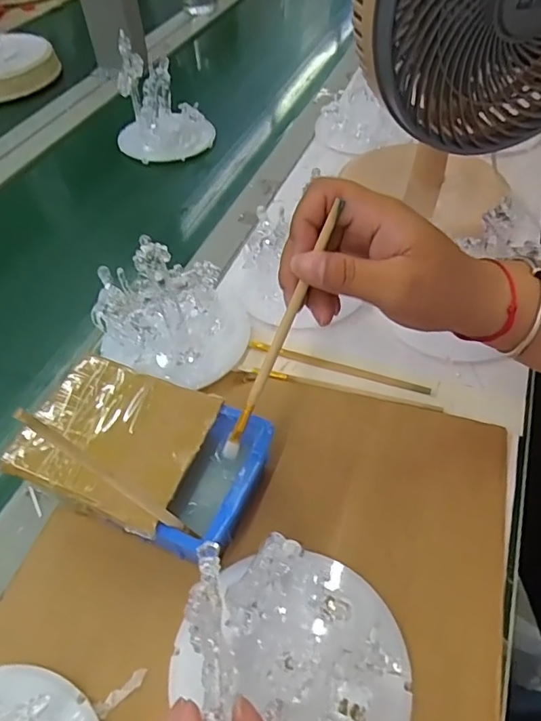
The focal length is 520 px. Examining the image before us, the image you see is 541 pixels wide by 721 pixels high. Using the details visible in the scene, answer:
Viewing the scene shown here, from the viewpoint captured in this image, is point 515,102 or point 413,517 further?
point 515,102

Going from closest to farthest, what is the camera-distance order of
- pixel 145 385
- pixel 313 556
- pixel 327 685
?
pixel 327 685, pixel 313 556, pixel 145 385

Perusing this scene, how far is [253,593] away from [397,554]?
9.9 cm

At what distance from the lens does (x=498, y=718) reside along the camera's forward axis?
0.284 meters

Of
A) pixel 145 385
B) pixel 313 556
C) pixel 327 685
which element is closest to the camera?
pixel 327 685

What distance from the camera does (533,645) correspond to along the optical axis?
47.5cm

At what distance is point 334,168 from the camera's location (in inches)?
26.54

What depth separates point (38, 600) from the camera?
336 millimetres

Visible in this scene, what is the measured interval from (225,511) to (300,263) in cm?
14.8

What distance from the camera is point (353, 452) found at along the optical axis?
1.260 ft

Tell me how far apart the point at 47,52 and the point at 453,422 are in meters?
0.924

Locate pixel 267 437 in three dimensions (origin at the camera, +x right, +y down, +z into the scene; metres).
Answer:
(-0.002, 0.050, 0.339)

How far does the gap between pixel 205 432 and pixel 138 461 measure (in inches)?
1.79

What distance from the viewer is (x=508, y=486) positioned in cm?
36.7

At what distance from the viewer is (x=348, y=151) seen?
678 mm

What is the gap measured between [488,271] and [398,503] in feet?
0.548

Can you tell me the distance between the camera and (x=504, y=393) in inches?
16.55

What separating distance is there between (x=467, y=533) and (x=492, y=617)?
0.051 meters

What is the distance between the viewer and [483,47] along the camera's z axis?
38.9 cm

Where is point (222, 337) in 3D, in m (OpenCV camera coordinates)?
(-0.042, -0.020, 0.457)

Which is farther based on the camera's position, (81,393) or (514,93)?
(514,93)

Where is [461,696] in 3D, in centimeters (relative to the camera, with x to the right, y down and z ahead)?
(10.6, 18.7, 29.1)
